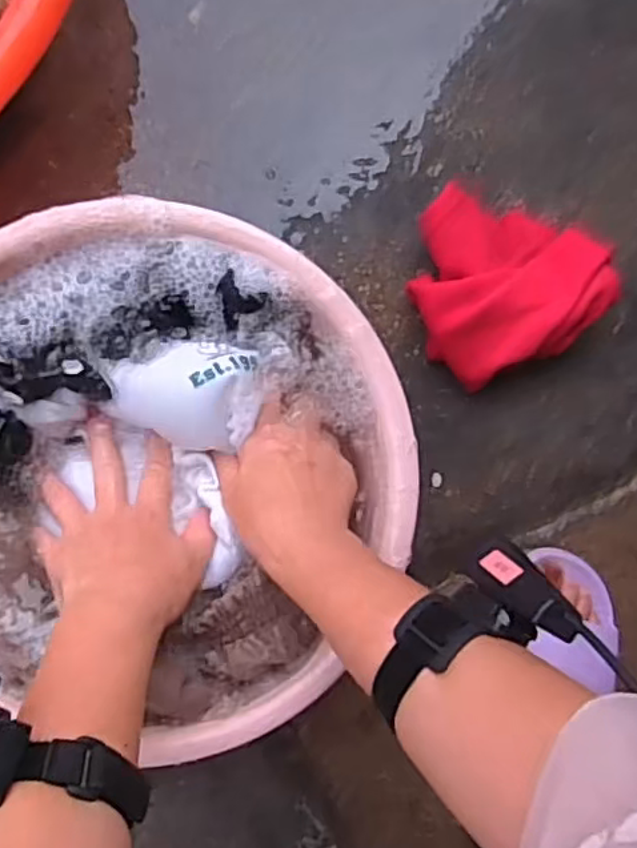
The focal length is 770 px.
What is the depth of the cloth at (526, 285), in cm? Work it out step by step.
Edge pixels: (406, 285), (621, 285)
Real size ≈ 17.3 cm
Size in the image = 621 − 406 = 215 px
Distance = focal length × real size / size in the image = 770 × 17.3 / 215 = 62.0 cm
